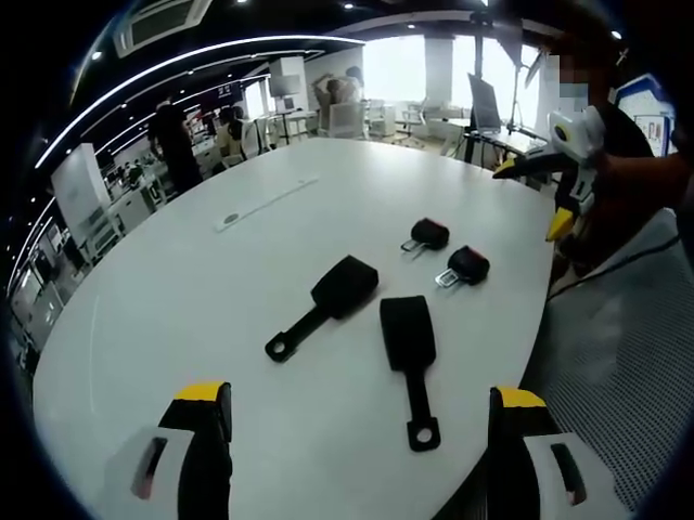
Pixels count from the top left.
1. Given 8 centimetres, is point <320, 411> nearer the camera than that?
no
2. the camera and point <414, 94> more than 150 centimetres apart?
yes
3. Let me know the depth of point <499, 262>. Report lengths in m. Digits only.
0.309
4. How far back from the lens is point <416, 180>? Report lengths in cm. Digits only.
51.5
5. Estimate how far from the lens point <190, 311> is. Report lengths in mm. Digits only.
262
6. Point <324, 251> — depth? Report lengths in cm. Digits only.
34.0
